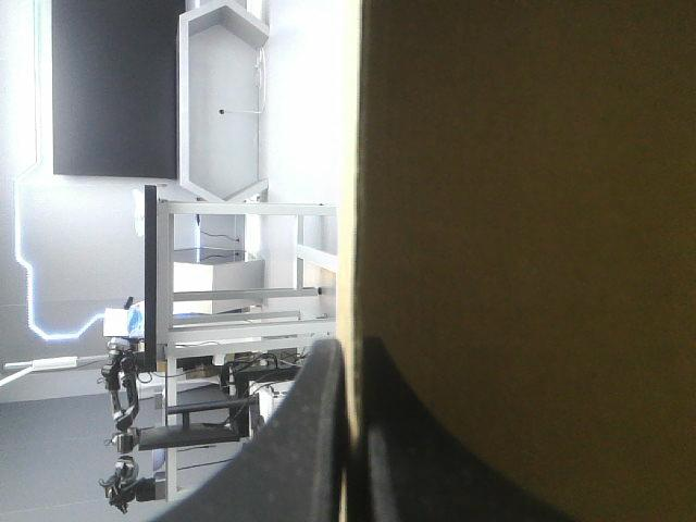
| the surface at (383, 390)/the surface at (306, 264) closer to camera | The surface at (383, 390). |
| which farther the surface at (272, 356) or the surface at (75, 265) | The surface at (75, 265). |
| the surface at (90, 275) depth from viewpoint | 4.39 m. |
